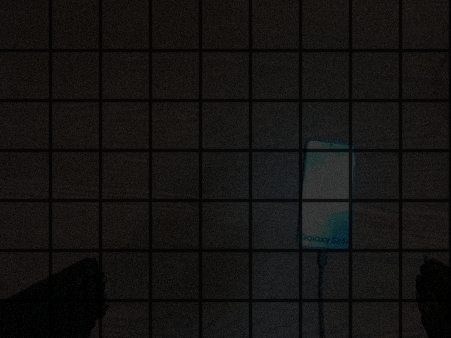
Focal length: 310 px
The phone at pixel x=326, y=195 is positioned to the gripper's right.
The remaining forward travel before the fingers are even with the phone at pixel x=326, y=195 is 0.313 m.
